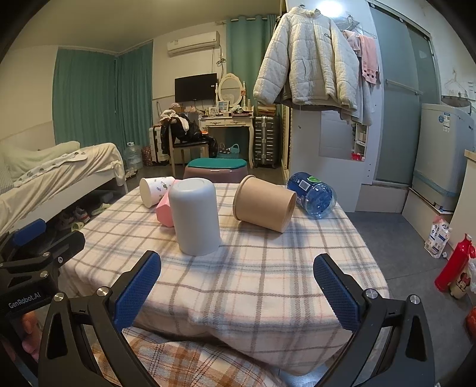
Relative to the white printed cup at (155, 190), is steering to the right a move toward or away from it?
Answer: Away from
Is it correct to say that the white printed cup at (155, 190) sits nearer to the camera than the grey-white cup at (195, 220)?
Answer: No
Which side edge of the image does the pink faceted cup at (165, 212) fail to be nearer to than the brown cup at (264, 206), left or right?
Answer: Right
